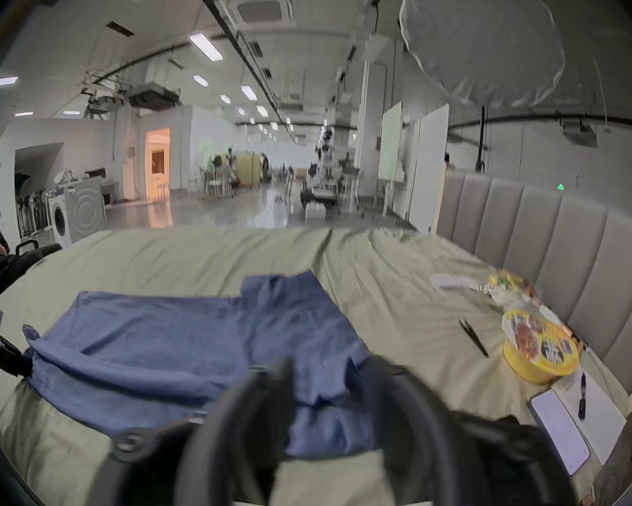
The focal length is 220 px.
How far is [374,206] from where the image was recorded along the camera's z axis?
4.78 meters

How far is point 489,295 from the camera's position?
45.9cm

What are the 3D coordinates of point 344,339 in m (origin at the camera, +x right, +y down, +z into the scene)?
(0.044, 0.138, 0.335)

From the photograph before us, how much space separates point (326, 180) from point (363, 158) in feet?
6.04

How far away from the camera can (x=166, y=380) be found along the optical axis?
8.86 inches

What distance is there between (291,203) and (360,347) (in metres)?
4.71

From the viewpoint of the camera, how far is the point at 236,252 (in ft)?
2.21

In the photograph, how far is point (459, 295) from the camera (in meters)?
0.47

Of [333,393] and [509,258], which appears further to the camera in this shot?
[509,258]

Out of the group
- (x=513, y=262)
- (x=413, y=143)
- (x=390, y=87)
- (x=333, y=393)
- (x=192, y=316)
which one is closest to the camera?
(x=333, y=393)

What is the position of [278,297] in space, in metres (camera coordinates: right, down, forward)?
(-0.075, 0.087, 0.423)

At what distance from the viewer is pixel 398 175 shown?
135.01 inches

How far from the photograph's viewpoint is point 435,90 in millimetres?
5362

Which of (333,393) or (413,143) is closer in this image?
(333,393)

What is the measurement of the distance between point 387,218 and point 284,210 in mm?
1931

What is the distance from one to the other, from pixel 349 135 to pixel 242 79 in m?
3.97

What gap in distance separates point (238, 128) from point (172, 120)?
7.604ft

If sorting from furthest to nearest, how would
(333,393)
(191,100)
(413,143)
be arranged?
(191,100)
(413,143)
(333,393)

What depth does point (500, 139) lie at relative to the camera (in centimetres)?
514.4

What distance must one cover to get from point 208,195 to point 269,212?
2.62 metres

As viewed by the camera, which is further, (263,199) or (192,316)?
(263,199)

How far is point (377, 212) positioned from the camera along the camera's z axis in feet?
14.13

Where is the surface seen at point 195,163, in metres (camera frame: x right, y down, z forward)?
(-3.811, -2.821, 6.000)
